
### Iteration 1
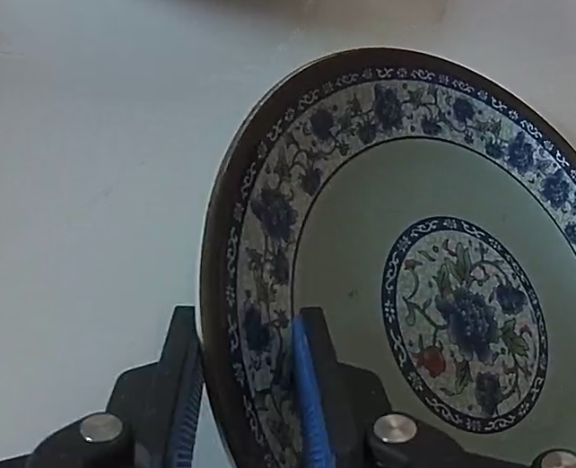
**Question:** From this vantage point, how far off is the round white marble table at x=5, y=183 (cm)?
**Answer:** Approx. 14.0cm


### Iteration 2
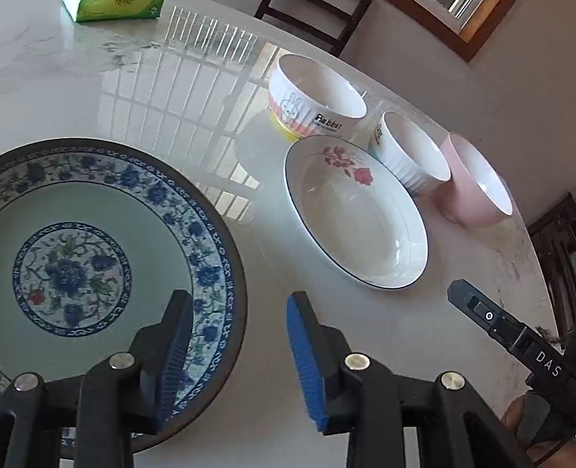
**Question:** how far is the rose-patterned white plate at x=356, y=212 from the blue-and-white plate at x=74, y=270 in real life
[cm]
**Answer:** Approx. 26.3cm

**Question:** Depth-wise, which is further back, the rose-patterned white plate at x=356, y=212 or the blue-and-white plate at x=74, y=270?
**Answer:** The rose-patterned white plate

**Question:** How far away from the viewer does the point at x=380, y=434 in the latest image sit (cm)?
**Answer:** Approx. 5.8cm


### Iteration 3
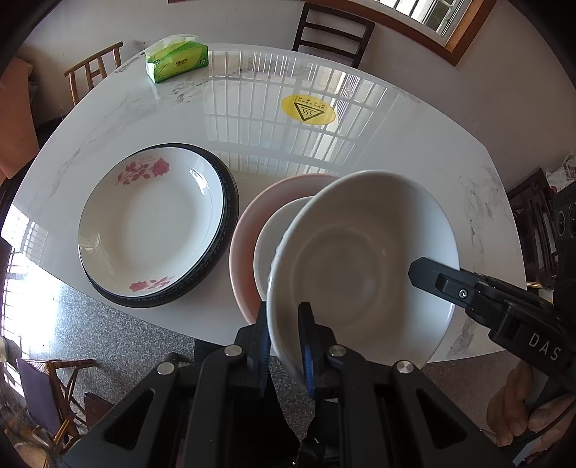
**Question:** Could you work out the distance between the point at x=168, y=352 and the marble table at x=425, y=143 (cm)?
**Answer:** Approx. 109.7cm


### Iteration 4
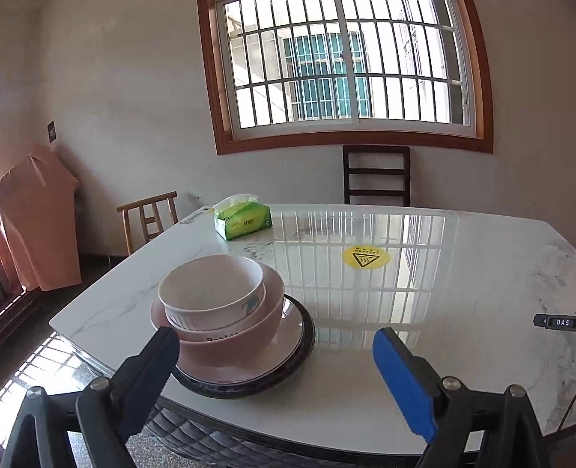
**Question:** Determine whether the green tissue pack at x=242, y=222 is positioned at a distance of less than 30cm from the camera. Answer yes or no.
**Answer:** No

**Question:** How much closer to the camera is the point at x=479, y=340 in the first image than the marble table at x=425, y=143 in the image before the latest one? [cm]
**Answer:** 19.7cm

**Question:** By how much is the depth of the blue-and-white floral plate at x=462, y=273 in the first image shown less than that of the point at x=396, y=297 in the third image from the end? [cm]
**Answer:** 11.5cm

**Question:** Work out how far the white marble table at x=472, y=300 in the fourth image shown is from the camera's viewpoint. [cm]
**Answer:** Approx. 34.3cm

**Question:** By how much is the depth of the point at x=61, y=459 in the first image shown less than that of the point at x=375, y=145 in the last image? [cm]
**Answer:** 113.1cm

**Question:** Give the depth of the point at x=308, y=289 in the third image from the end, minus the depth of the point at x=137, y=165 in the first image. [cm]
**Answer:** 9.1cm

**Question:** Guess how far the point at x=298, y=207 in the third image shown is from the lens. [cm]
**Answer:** Approx. 15.5cm

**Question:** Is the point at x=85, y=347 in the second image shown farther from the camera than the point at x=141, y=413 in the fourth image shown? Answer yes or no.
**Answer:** Yes

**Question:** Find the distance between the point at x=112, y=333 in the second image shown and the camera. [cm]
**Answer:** Approx. 15.2cm

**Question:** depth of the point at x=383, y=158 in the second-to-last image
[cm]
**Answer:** Approx. 31.7cm

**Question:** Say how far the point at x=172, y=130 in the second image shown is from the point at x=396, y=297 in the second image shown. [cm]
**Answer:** Approx. 25.7cm

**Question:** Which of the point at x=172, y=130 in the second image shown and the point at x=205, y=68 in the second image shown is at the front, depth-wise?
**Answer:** The point at x=172, y=130 in the second image shown

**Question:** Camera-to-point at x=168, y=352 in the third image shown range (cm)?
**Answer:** Approx. 75.2cm

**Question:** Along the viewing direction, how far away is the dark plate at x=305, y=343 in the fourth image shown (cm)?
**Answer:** Approx. 27.7cm

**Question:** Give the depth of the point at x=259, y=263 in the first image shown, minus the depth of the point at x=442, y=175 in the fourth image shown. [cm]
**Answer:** -103.6cm

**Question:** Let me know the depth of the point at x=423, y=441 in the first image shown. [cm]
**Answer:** Approx. 8.1cm

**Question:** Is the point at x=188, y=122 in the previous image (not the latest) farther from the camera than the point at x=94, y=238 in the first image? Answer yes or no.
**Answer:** Yes

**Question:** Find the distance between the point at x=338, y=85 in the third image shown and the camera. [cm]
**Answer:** Approx. 38.7cm

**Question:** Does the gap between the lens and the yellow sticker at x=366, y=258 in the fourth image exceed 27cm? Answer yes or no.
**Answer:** Yes

